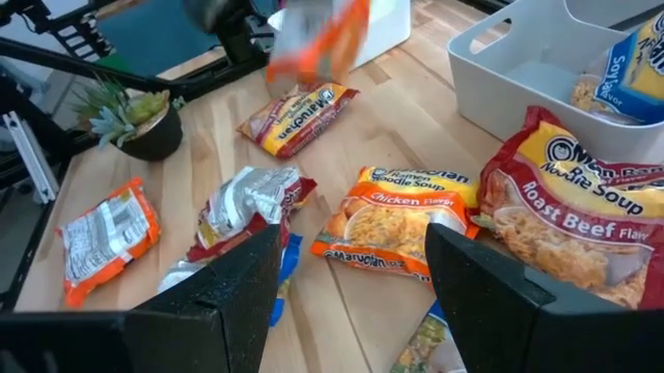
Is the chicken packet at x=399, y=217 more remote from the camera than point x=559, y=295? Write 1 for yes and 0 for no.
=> 1
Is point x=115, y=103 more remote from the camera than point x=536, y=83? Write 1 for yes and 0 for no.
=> 1
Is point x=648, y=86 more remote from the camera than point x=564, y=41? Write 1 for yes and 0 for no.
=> 0
